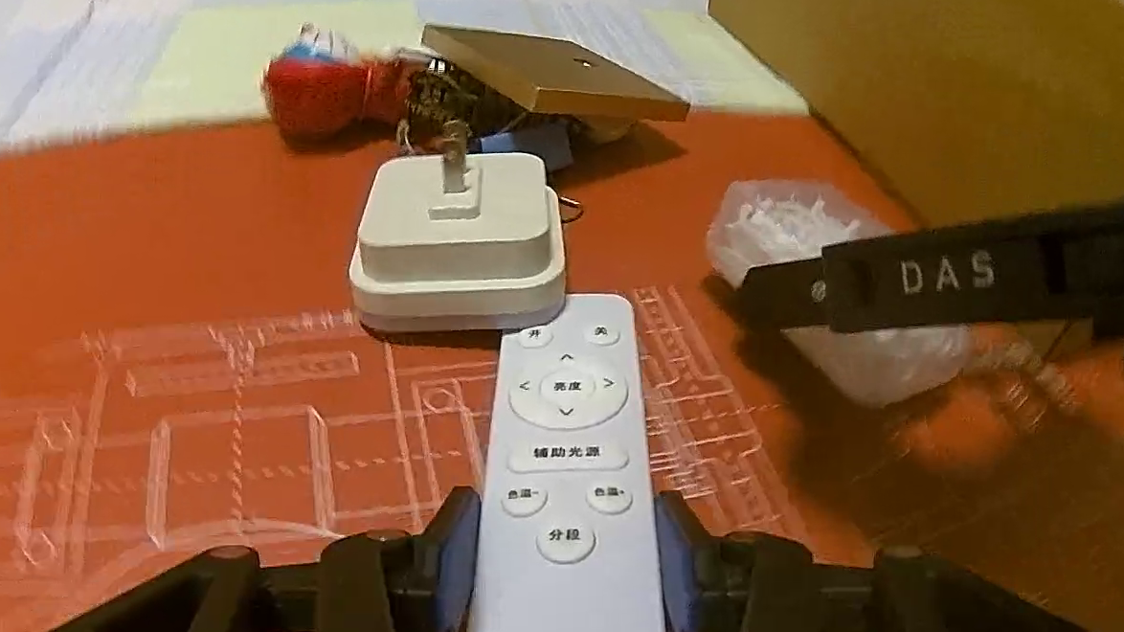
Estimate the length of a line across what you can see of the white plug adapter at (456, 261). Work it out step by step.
True size ~ 4.8 cm
Edge pixels: (454, 162), (459, 329)
Apparent size = sqrt((459 - 454)**2 + (329 - 162)**2) = 167 px
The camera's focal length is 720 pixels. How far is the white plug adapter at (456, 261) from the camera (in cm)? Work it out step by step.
Distance from the camera = focal length * true size / apparent size = 720 * 4.8 / 167 = 20.7 cm
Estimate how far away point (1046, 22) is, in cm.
21.2
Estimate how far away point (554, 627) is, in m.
0.12
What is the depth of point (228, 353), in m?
0.19
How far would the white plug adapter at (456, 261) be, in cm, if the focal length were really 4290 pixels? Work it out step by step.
Distance from the camera = focal length * true size / apparent size = 4290 * 4.8 / 167 = 123.3 cm
